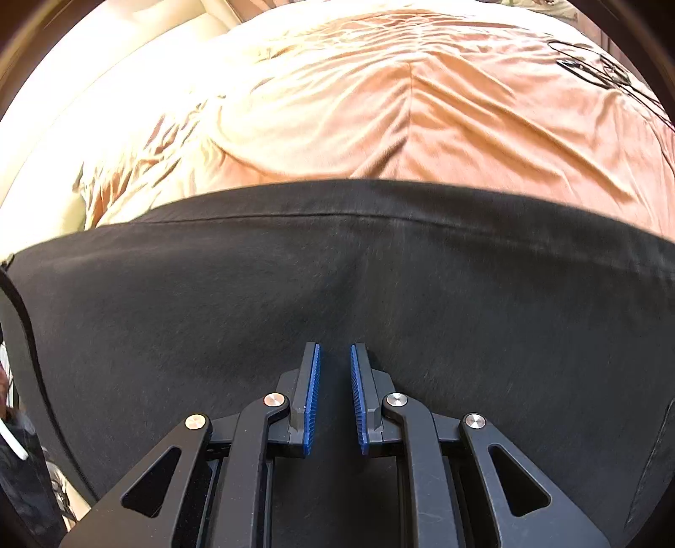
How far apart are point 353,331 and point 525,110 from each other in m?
0.277

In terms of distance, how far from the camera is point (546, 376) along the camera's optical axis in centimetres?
9.2

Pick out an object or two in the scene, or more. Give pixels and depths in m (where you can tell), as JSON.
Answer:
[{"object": "black cable", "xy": [598, 71]}, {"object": "black pants", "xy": [379, 269], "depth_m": 0.142}, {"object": "orange bedspread", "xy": [379, 105], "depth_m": 0.236}]

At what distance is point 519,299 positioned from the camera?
0.113m

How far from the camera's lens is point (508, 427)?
0.089 metres

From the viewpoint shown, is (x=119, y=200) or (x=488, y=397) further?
(x=119, y=200)

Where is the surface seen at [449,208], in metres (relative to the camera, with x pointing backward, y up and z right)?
(-0.139, 0.043, 0.068)

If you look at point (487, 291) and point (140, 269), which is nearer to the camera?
point (487, 291)

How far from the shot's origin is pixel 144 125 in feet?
1.117

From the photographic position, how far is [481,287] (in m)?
0.121

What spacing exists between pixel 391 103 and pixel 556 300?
0.245 m

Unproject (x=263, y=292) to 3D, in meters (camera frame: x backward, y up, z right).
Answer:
(-0.149, -0.006, -0.040)

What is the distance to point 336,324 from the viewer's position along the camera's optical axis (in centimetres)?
13.7

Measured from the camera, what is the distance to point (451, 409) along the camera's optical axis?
10.2 centimetres

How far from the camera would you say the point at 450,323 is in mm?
119

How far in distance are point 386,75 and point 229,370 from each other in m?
0.371

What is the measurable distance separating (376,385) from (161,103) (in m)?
0.618

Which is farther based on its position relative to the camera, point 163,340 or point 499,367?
point 163,340
